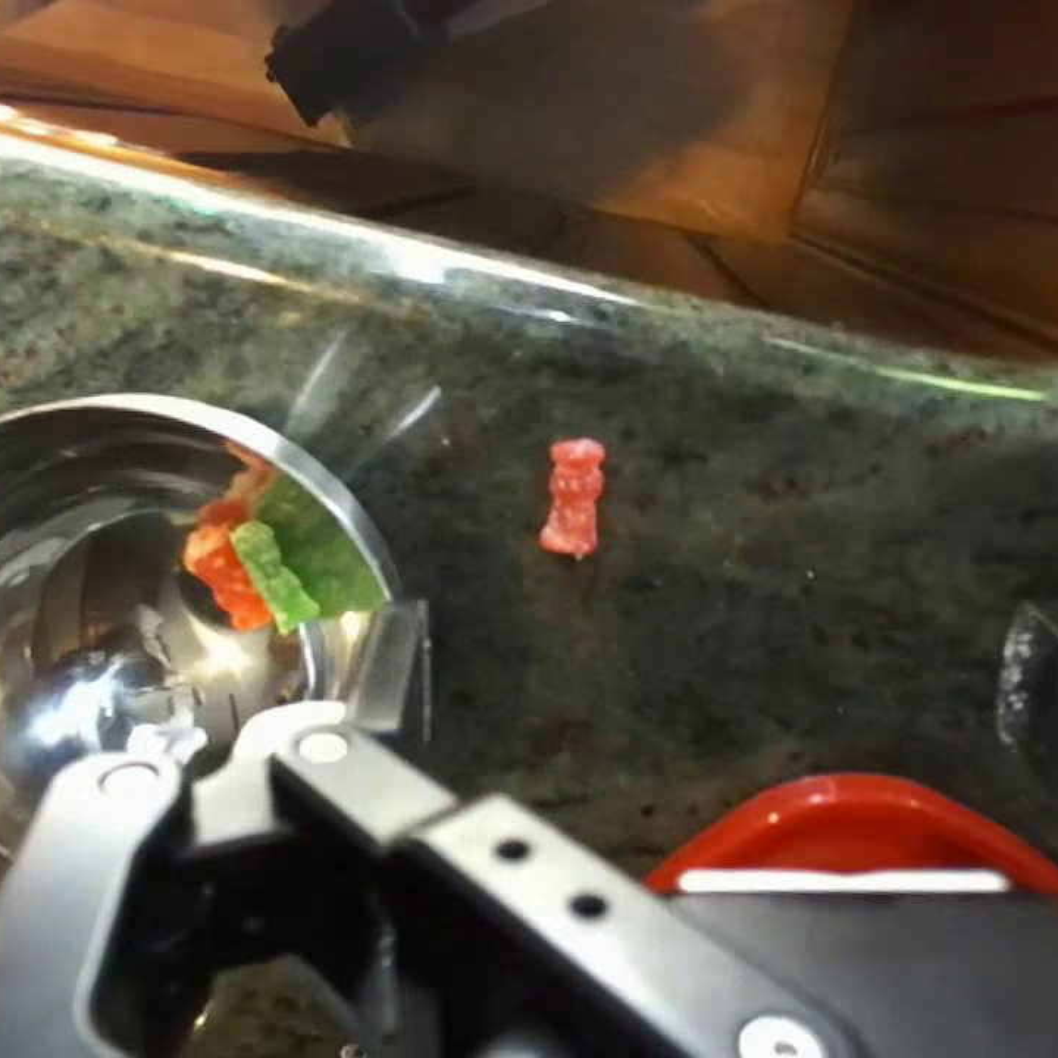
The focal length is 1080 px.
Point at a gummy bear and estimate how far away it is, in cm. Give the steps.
Location: (575, 501)
Endpoints: (565, 556), (580, 438)
Span in the image = sqrt((580 - 565)^2 + (556 - 438)^2) = 119 px
Real span ≈ 3.0 cm
Depth = focal length * real span / span in the image = 1080 * 3.0 / 119 = 27.2 cm
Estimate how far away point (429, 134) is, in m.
1.087
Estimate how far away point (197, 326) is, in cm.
26.7
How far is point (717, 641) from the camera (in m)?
0.281
